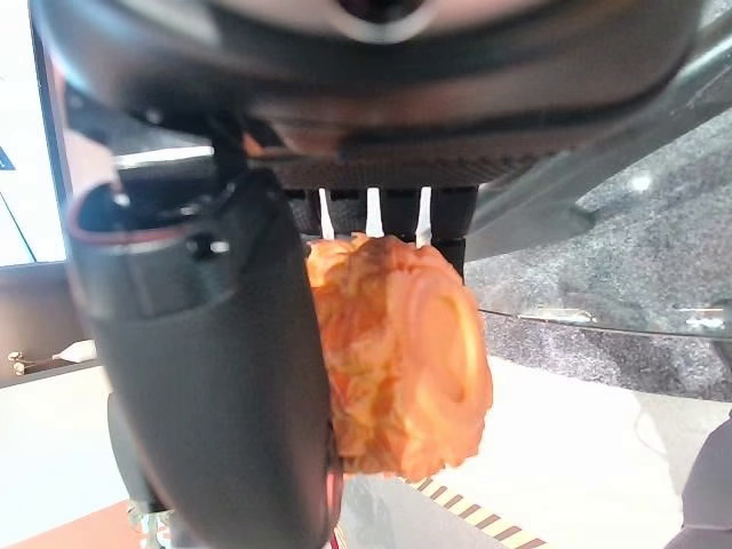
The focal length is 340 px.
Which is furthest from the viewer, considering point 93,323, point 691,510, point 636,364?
point 636,364

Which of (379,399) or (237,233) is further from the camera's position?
(379,399)

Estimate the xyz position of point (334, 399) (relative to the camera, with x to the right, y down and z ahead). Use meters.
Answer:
(-0.007, 0.028, 0.084)

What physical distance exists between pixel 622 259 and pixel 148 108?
0.623m

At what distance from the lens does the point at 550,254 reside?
0.594m

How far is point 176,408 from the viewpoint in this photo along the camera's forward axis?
47mm

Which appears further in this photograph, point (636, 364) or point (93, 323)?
point (636, 364)

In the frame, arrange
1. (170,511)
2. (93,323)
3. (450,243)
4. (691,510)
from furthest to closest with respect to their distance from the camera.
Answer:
(691,510) > (170,511) > (450,243) > (93,323)

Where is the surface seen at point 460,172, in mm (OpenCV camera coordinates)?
(20, -23, 69)

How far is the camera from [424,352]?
0.289 ft

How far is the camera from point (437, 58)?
4.1 cm

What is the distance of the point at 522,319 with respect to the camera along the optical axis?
66.5 centimetres

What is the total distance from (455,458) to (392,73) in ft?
0.284

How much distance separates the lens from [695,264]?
444mm

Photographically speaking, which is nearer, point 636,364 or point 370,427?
point 370,427

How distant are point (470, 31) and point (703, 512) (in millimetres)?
364

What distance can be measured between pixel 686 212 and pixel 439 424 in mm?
557

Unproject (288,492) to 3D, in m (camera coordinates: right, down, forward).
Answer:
(-0.013, 0.037, 0.061)

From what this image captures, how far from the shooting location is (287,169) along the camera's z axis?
67mm

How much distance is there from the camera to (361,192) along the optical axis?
114mm

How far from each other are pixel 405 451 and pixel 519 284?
0.642 m

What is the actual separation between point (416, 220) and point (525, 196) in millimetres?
216

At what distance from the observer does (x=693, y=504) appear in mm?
252
